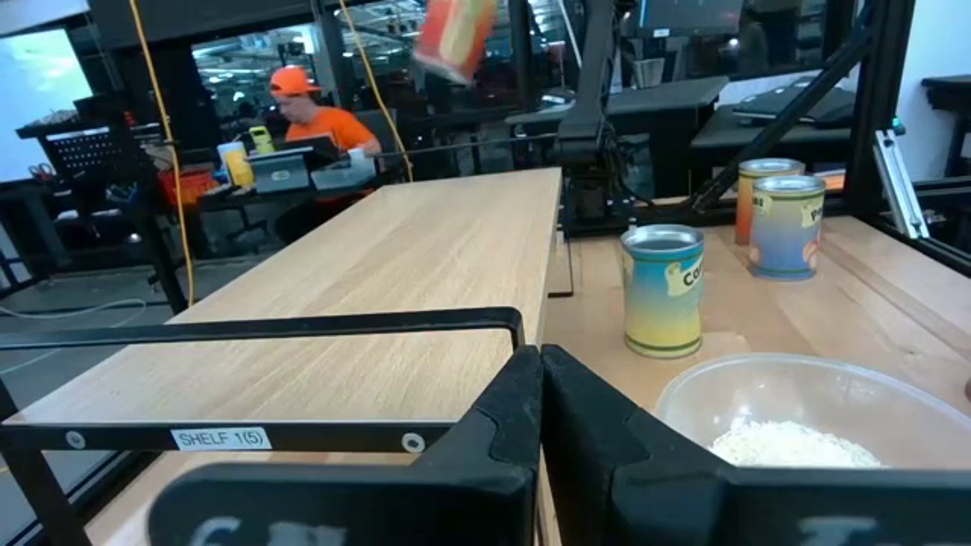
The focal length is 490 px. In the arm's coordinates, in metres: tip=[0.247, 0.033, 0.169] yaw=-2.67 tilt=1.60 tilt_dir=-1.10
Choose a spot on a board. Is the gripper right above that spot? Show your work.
Board: at (364, 273)
Where the gripper would land: (546, 477)
Gap right in the picture ≈ -0.086 m
Gap up in the picture ≈ 0.174 m
Picture right, in the arm's axes = (cos(yaw), sin(yaw)) = (cos(-2.67), sin(-2.67)) = (-0.891, -0.454)
Picture up, in the arm's axes = (-sin(yaw), cos(yaw)) = (0.454, -0.891)
Move = gap right · picture right + gap up · picture up = -0.086 · (-0.891, -0.454) + 0.174 · (0.454, -0.891) = (0.156, -0.116) m
Target = tip + move = (0.247, 0.033) + (0.156, -0.116) = (0.403, -0.083) m
Distance to move = √(0.156² + (-0.116)²) = 0.194 m
Lined up (within 0.02 m)? 0.194 ≥ 0.02, so no
